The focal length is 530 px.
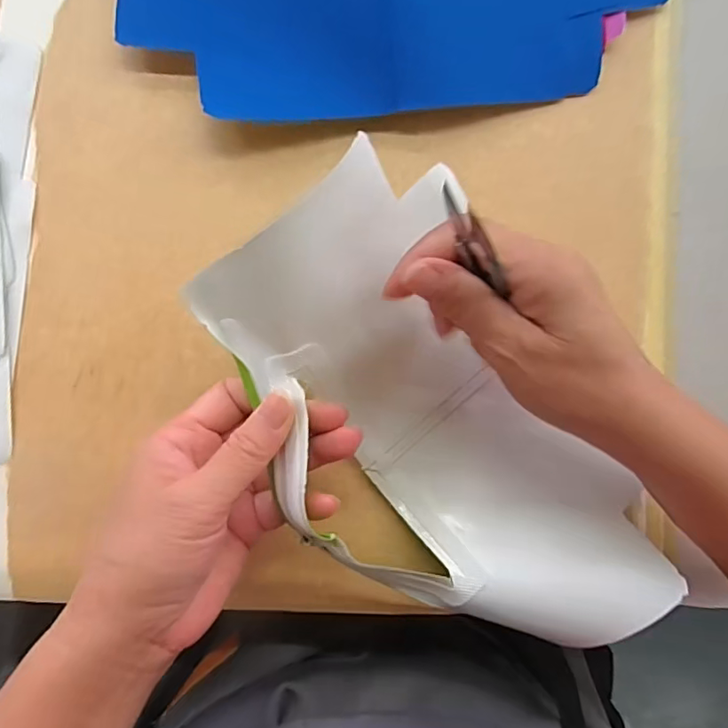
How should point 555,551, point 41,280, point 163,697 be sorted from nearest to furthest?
1. point 555,551
2. point 41,280
3. point 163,697

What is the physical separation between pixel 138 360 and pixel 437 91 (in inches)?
9.14

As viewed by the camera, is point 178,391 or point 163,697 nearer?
point 178,391

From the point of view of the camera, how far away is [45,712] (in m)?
0.213

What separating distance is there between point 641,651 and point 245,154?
4.340ft

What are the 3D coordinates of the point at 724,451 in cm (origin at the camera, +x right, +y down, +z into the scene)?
(15.9, 3.9, 23.6)

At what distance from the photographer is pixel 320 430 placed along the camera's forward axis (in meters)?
0.253

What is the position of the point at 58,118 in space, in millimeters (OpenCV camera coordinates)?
(-176, -141, 306)

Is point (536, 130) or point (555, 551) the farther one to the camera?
point (536, 130)

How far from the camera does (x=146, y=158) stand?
1.004ft

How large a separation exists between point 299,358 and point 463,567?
13.9 cm

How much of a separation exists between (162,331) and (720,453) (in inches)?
11.34

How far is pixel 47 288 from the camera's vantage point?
303 millimetres

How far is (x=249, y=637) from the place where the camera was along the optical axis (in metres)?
0.370

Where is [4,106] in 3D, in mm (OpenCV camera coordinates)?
(-203, -146, 302)

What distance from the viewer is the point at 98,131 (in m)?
0.307

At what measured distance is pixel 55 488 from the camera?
29.4cm

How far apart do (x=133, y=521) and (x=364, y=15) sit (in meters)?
0.294

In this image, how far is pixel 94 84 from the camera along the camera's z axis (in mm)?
309

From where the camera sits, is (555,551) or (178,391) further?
(178,391)

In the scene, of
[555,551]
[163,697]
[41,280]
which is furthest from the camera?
[163,697]

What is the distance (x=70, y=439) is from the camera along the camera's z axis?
0.297m

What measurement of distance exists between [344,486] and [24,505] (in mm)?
176
